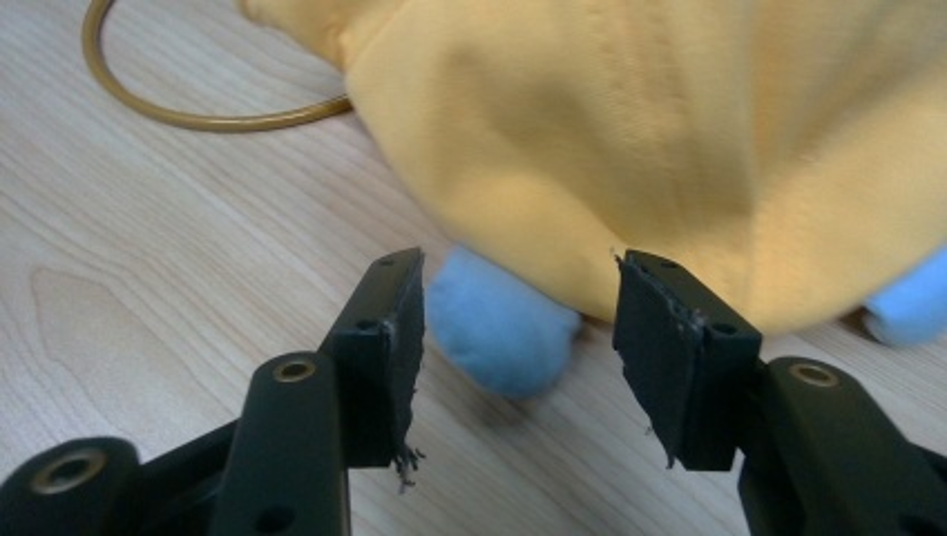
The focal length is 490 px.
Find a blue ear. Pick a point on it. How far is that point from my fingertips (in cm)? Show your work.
Where the fingertips would meet: at (511, 295), depth ≈ 11.2 cm
Blue ear: at (503, 329), depth ≈ 12.7 cm
Ahead = object depth - fingertip depth = 12.7 - 11.2 = 1.5 cm
Right of the fingertips ≈ -0.1 cm
Down from the fingertips ≈ 1.0 cm
Distance = √(ahead² + right² + down²) = √(1.5² + (-0.1)² + 1.0²) = 1.8 cm
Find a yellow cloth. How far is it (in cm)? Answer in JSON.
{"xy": [709, 132], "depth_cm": 11.2}
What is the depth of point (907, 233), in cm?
12.6
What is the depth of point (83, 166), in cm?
17.7
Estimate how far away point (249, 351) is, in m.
0.14
